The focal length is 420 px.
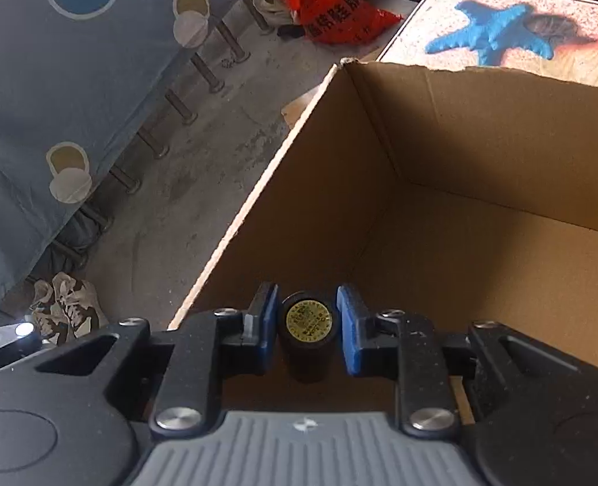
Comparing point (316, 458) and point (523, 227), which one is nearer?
point (316, 458)

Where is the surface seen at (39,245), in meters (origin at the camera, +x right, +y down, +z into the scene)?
(-0.764, 0.027, 1.104)

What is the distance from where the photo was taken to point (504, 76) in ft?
0.628

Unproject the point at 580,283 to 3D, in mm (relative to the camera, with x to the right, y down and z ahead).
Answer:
(176, 31, 228)

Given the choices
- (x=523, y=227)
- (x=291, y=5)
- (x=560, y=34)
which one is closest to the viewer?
(x=523, y=227)

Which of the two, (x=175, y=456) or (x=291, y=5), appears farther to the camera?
(x=291, y=5)

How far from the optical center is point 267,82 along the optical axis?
1289 mm

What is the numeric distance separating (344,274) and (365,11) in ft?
3.585

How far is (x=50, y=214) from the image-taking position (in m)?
1.106

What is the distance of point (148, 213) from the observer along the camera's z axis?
1.250 m

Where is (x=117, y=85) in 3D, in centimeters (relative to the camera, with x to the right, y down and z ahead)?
(-53.7, -44.6, 111.3)

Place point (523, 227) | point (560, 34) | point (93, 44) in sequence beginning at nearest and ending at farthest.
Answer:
point (523, 227)
point (560, 34)
point (93, 44)

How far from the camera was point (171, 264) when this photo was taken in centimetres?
110.8

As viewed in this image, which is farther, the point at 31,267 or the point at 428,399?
the point at 31,267

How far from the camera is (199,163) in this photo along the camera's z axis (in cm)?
125.1

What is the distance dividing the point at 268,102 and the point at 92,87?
0.528m

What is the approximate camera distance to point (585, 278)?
0.748 ft

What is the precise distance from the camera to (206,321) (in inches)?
3.68

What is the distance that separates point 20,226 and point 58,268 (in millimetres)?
212

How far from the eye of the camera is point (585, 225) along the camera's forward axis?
23.9 cm

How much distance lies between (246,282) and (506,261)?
16.7cm

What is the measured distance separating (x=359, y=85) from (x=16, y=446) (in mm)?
253

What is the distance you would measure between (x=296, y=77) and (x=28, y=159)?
2.724 ft
